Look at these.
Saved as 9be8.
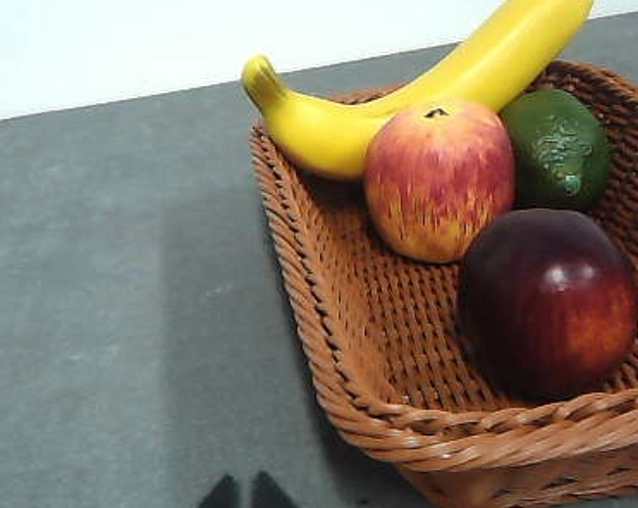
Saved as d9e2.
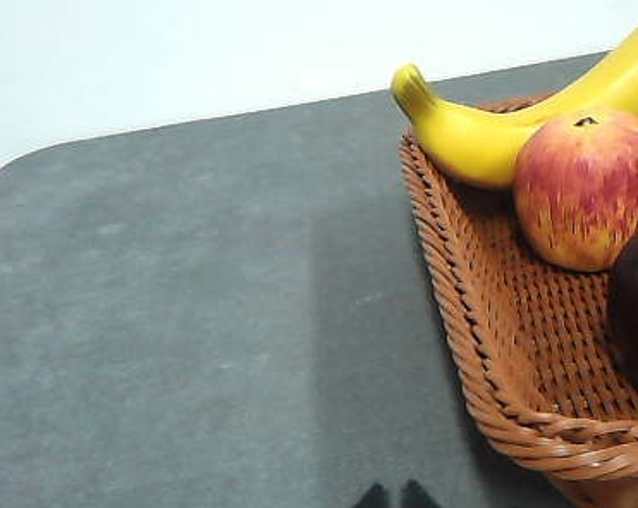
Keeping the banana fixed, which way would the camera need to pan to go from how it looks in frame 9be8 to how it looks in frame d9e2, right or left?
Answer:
Left
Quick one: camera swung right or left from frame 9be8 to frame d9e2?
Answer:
Left
